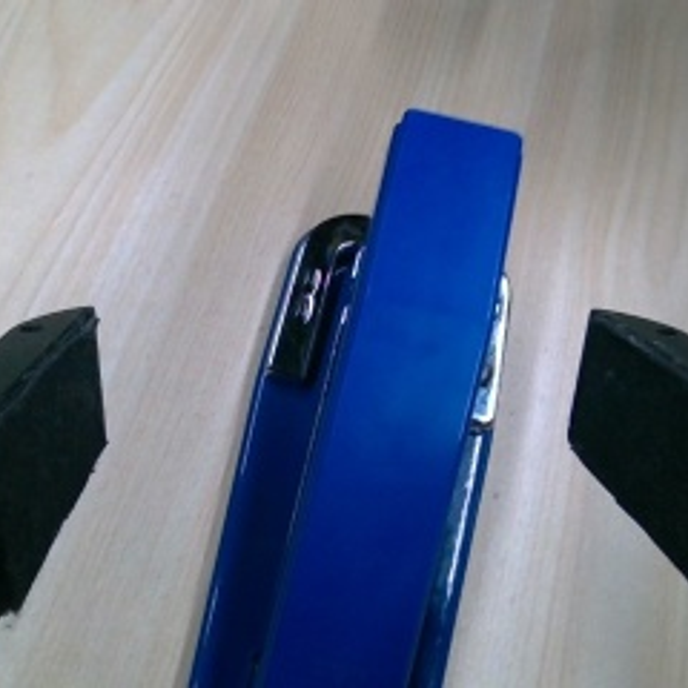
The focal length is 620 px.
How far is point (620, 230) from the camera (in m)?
0.178
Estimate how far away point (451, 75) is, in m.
0.197
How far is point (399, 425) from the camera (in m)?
0.100
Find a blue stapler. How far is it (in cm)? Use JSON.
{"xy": [368, 434], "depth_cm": 10.0}
